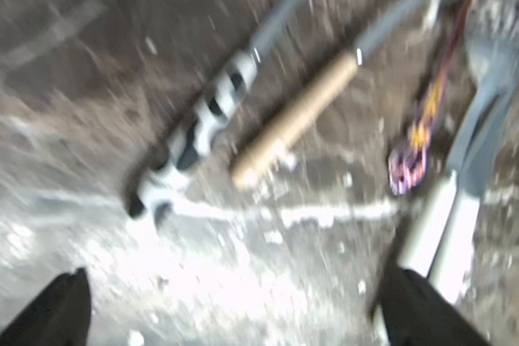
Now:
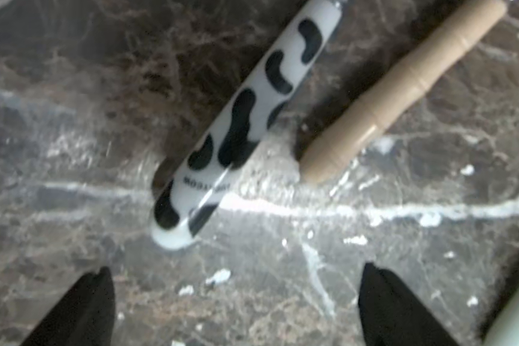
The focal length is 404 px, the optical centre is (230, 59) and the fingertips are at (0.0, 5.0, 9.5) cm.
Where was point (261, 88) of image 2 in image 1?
[204, 114]
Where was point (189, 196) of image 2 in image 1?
[154, 194]
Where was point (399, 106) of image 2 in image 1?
[296, 127]
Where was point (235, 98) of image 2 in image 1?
[186, 122]
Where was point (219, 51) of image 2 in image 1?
[176, 94]
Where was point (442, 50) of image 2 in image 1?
[321, 89]
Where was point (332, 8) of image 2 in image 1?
[250, 62]
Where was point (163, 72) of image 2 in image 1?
[137, 109]
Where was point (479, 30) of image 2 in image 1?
[343, 75]
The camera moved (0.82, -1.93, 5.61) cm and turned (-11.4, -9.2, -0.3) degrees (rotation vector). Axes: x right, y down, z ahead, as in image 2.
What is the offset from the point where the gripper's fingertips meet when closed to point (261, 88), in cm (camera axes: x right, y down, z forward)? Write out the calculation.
Match in image 1: (204, 114)
Lens distortion: small
With the camera's turn undone = (204, 114) rotated by (11.4, 9.2, 0.3) degrees = (269, 33)
Disparity in y = 33 - 88 = -55 px
Pixels from centre = 33 - 59 = -26 px
Depth = (focal length * move down - pixels from centre * move ahead) / disparity = (404 * (-1.93) - (-26) * 5.61) / (-55) = (-779.72 - (-145.86)) / (-55) = -633.86 / (-55) = 11.5 cm
Right of the camera = (x - centre x) * depth / focal length = (261 - 230) * 11.5 / 404 = 0.9 cm
Down from the camera = (y - centre y) * depth / focal length = (88 - 59) * 11.5 / 404 = 0.8 cm
Offset = (right, down, depth) - fingertips = (0.9, 0.8, 11.5) - (0.0, 5.0, 9.5) = (0.9, -4.2, 2.0) cm
Between the fingers? no
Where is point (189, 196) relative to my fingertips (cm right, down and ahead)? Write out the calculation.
Match in image 1: (154, 194)
Lens distortion: small
With the camera's turn undone = (154, 194) rotated by (11.4, 9.2, 0.3) degrees = (221, 107)
Disparity in y = 107 - 196 = -89 px
Pixels from centre = 107 - 59 = 48 px
Depth = (focal length * move down - pixels from centre * move ahead) / disparity = (404 * (-1.93) - 48 * 5.61) / (-89) = (-779.72 - 269.28) / (-89) = -1049 / (-89) = 11.8 cm
Right of the camera ≈ -1.2 cm
Down from the camera ≈ 3.7 cm
Offset = (right, down, depth) - fingertips = (-1.2, 3.7, 11.8) - (0.0, 5.0, 9.5) = (-1.2, -1.3, 2.3) cm
Between the fingers? no
